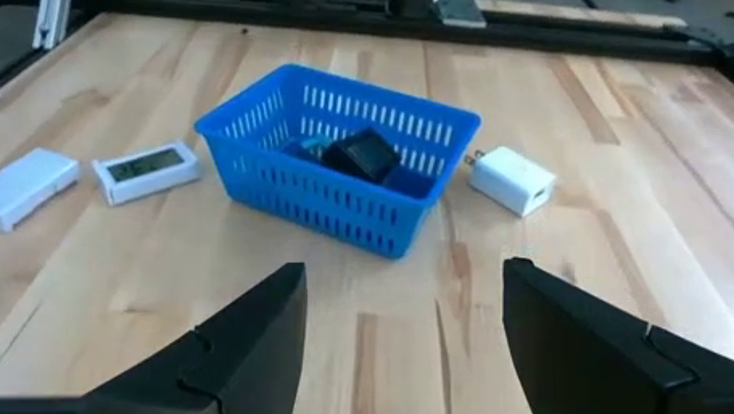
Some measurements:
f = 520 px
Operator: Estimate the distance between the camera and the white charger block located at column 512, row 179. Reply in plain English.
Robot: 358 mm or so.
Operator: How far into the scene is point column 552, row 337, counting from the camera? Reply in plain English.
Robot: About 83 mm.
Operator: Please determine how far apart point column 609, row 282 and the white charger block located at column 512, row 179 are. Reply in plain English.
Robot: approx 90 mm
